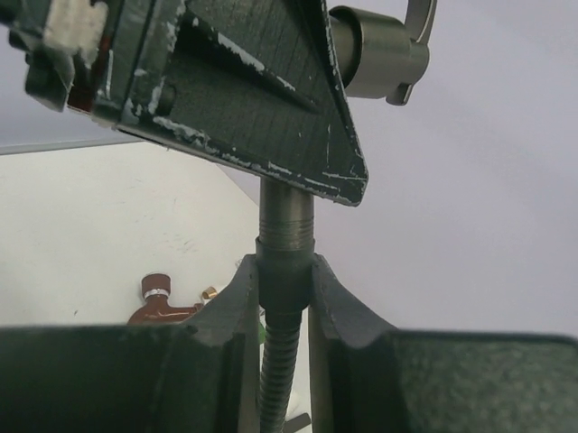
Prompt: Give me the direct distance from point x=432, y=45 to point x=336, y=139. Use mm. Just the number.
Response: 521

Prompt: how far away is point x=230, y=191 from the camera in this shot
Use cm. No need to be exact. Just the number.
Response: 77

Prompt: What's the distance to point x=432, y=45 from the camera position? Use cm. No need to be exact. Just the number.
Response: 53

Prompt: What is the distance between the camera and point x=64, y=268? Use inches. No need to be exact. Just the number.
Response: 18

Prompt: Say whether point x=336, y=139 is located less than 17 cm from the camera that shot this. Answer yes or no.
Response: yes

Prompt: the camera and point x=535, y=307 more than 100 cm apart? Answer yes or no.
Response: no

